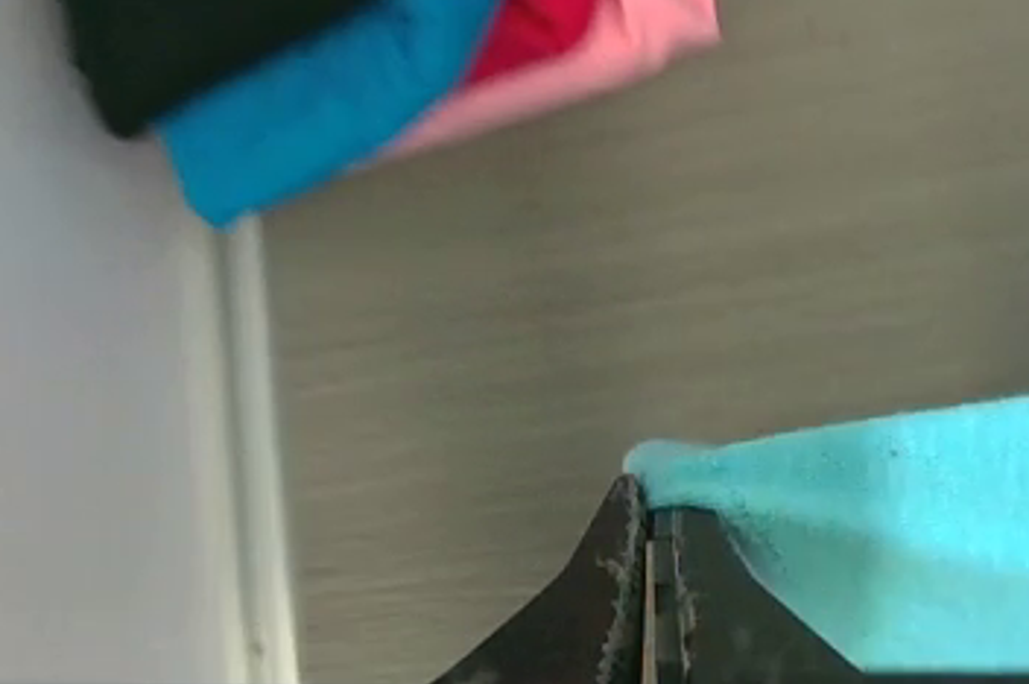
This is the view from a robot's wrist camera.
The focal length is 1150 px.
The span of the cloth at (267, 135) from edge to edge is 5.1 centimetres.
